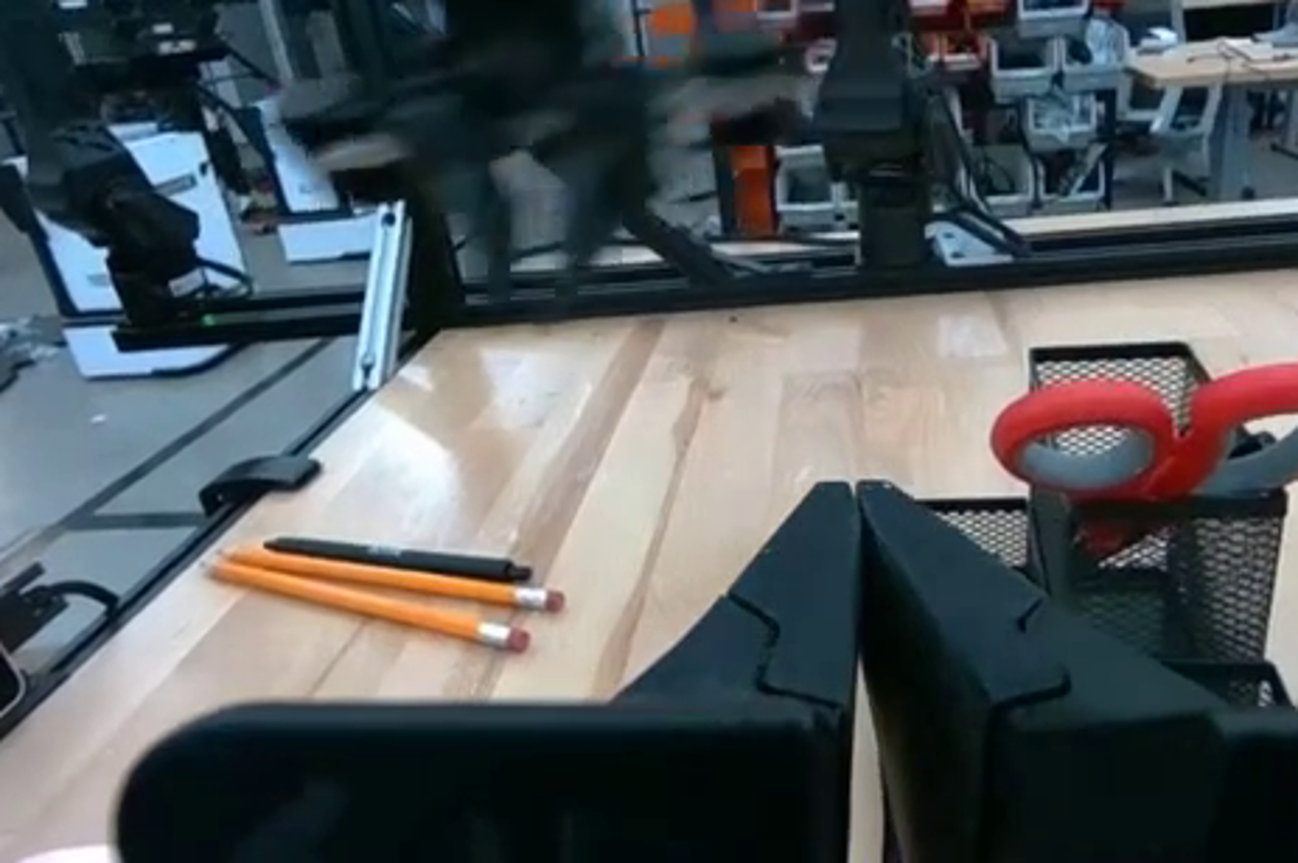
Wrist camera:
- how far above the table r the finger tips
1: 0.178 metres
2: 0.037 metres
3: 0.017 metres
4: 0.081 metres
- 1
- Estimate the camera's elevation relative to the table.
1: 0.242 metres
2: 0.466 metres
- 1
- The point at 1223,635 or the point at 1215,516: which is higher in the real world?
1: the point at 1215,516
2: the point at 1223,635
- 1
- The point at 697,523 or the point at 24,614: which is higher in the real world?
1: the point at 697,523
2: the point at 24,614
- 2
